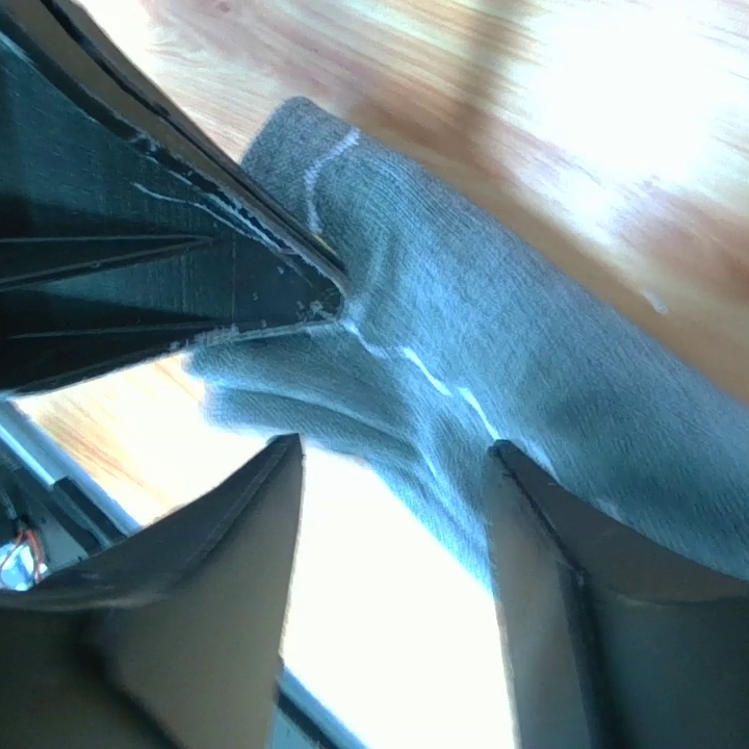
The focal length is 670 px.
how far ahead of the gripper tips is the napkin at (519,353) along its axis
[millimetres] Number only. 21
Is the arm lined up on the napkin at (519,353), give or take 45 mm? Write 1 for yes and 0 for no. 1
